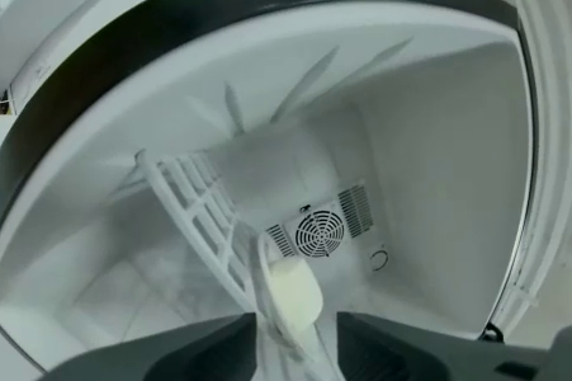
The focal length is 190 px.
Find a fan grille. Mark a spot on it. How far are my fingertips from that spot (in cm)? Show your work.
Where the fingertips would meet: at (318, 308), depth ≈ 11.0 cm
Fan grille: at (320, 233), depth ≈ 29.6 cm
Ahead = object depth - fingertip depth = 29.6 - 11.0 = 18.6 cm
Right of the fingertips ≈ 1.4 cm
Down from the fingertips ≈ -3.3 cm
Straight-line distance = √(ahead² + right² + down²) = √(18.6² + 1.4² + (-3.3)²) = 18.9 cm
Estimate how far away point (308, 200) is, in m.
0.28
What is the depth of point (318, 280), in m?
0.34
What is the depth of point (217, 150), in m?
0.22
